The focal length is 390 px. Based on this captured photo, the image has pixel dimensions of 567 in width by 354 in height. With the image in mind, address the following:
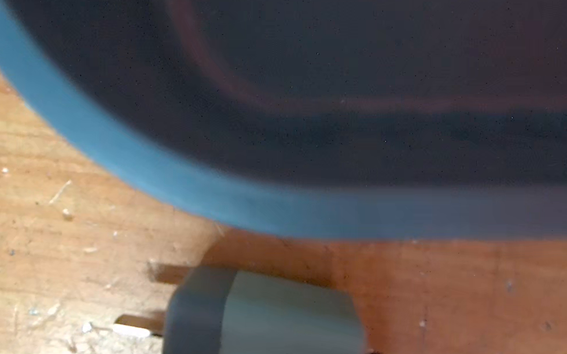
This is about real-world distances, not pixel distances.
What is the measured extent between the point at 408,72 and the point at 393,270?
52 mm

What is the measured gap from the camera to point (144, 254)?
0.370 ft

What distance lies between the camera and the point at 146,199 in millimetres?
112

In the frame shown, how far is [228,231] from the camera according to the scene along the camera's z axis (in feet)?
0.370

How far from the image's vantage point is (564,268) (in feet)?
0.381

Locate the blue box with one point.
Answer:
(81, 130)

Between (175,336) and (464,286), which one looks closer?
(175,336)

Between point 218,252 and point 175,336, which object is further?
point 218,252

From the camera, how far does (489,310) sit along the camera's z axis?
11.7cm

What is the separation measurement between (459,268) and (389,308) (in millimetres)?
22

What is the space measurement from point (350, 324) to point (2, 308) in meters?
0.103

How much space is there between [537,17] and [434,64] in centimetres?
2.9

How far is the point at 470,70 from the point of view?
10.8 cm

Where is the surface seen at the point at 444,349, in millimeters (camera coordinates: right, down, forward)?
(45, 45, 117)

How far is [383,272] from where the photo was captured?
115mm

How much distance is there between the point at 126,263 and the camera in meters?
0.113

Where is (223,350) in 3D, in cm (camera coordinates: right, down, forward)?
(-1.3, 3.4, 8.4)
